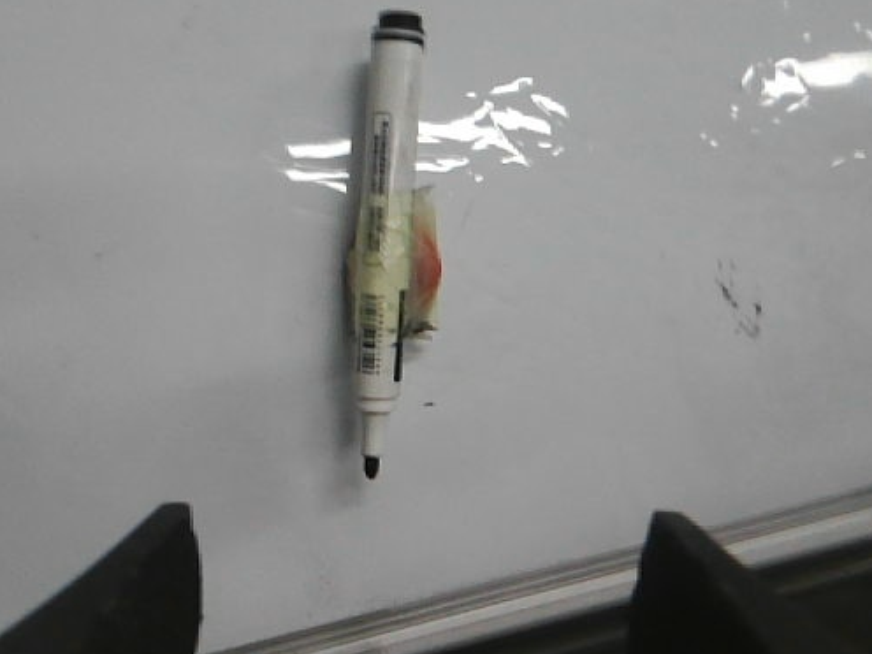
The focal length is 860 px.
> How far does the TCP still need to travel forward to reach the level of the whiteboard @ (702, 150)?
[A] 10 centimeters [B] 20 centimeters
B
> How far does the TCP still need to travel forward to reach the level of the marker?
[A] 4 centimeters [B] 25 centimeters [C] 8 centimeters [D] 14 centimeters
D
> For the next grasp on the whiteboard, shift left or shift right?
[A] left [B] right
B
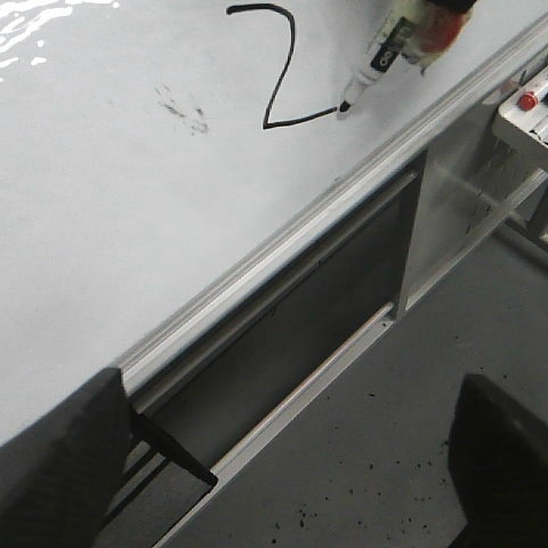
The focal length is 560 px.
> How far does the TCP still need to travel forward to reach the level of the whiteboard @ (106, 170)?
[A] 15 centimeters [B] 10 centimeters
A
> For the next grasp on the whiteboard, shift left or shift right?
[A] right [B] left
B
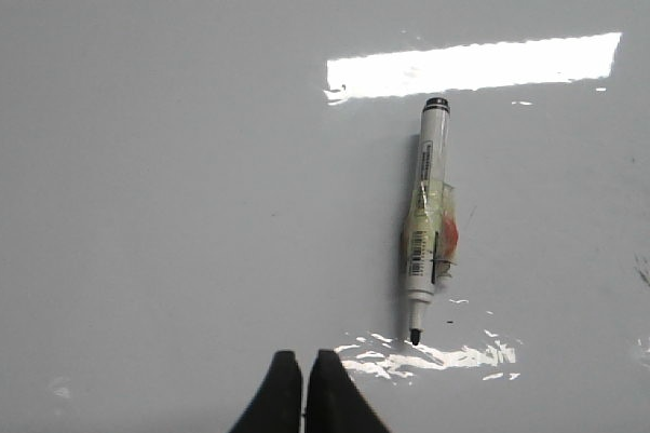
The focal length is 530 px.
> How far does the TCP still need to travel forward to reach the level of the marker?
[A] 30 centimeters [B] 16 centimeters [C] 5 centimeters [D] 8 centimeters
B
> For the next grasp on the marker, shift left or shift right?
[A] right [B] left
A
